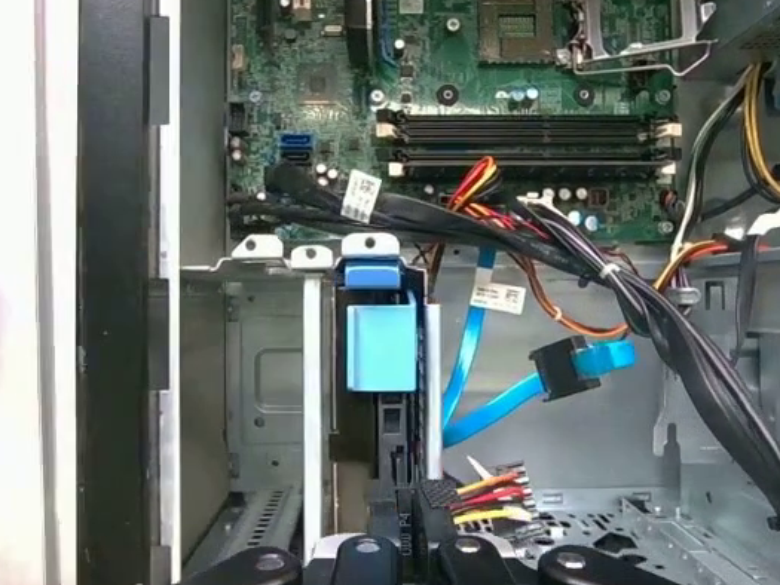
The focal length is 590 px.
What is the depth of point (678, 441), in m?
0.279
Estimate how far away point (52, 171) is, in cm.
34.2
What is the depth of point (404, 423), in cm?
18.5
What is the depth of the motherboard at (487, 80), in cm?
32.4
